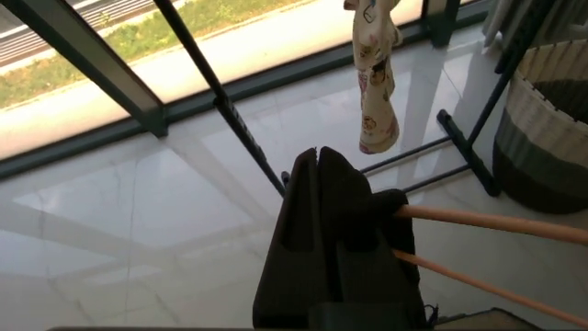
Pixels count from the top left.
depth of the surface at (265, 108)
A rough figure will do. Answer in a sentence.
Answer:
The z-distance from the camera to the surface at (265, 108) is 1321 millimetres.
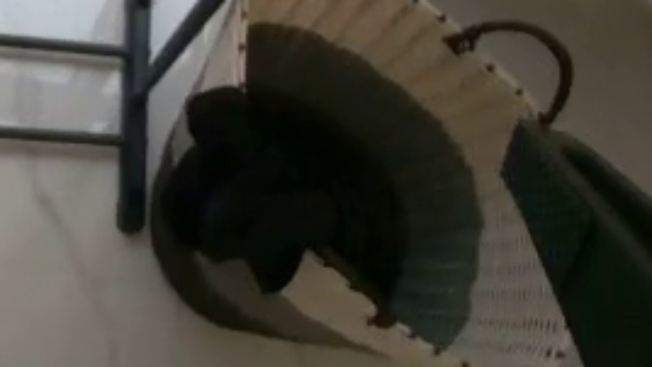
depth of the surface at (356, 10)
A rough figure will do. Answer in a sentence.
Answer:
The z-distance from the camera to the surface at (356, 10) is 899 millimetres.
